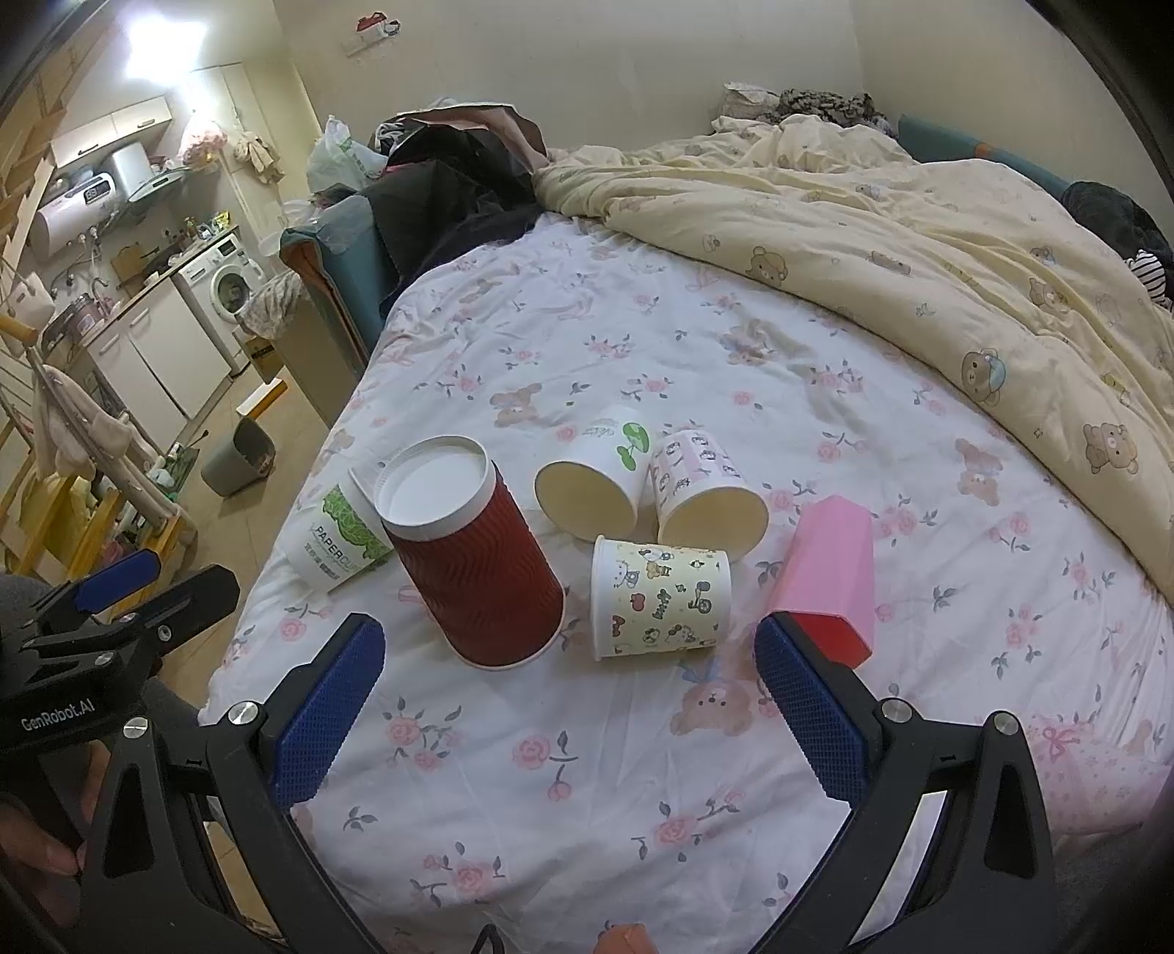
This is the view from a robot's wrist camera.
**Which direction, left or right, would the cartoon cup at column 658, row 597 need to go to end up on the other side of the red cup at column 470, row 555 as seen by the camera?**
left

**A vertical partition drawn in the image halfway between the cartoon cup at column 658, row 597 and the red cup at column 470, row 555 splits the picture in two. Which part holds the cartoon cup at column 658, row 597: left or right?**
right

